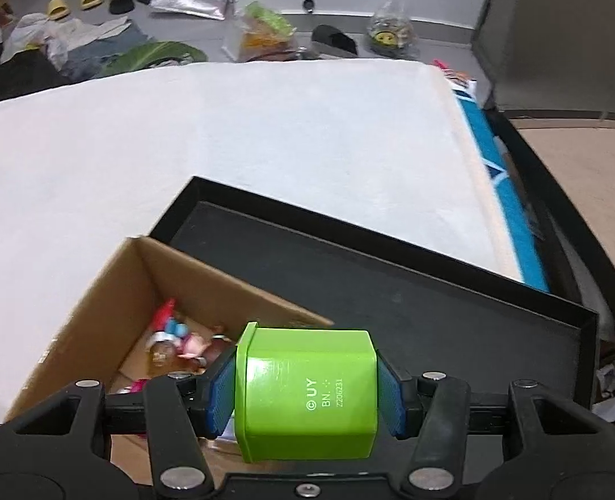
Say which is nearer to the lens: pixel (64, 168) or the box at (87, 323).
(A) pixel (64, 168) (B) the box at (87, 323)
B

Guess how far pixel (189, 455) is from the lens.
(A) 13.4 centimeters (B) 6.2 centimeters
B

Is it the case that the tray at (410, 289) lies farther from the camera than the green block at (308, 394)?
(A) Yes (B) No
A

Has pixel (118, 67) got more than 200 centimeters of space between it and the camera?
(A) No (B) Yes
A

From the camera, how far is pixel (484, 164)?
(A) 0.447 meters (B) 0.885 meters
A

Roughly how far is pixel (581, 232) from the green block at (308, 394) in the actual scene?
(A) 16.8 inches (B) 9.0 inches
A

